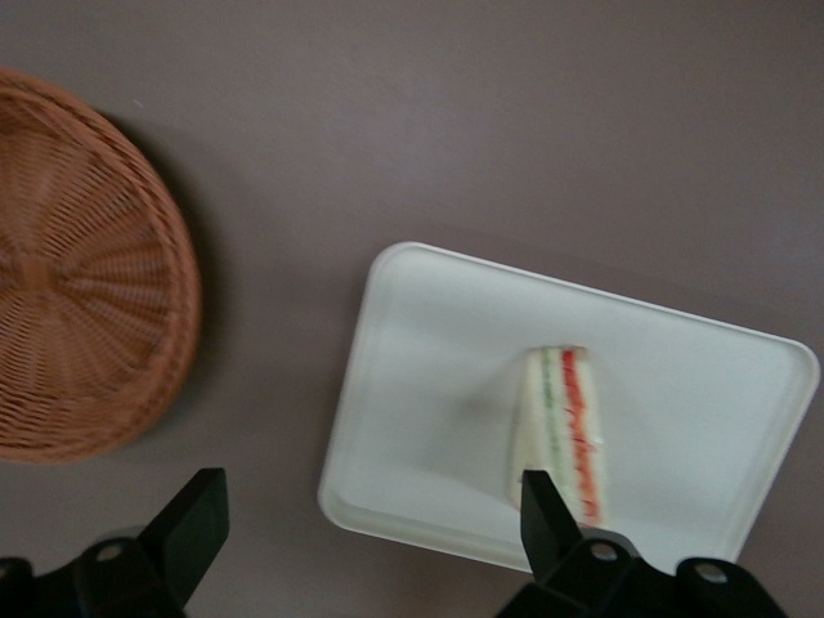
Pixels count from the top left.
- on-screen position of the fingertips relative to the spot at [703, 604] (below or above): above
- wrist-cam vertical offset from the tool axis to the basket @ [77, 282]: 3.9 centimetres up
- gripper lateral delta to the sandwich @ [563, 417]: 12.5 centimetres to the right
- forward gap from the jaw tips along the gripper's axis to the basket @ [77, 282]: 25.2 centimetres
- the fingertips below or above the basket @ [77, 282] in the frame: below
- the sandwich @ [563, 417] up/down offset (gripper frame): 6.0 centimetres down
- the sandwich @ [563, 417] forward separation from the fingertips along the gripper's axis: 20.7 centimetres
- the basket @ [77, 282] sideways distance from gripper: 26.1 centimetres to the left
